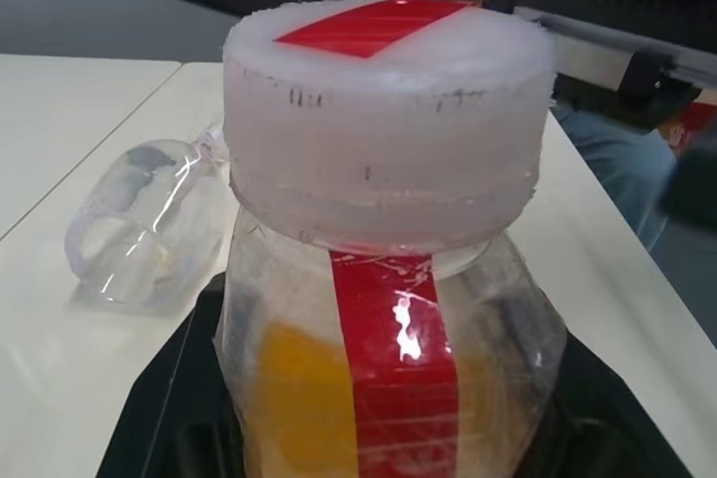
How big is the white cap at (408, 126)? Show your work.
True size ≈ 3.8 cm
Endpoints: (224, 126), (543, 126)
Apparent size = 543 - 224 = 319 px
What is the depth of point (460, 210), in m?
0.057
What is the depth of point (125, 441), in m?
0.057
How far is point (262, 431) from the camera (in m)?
0.061
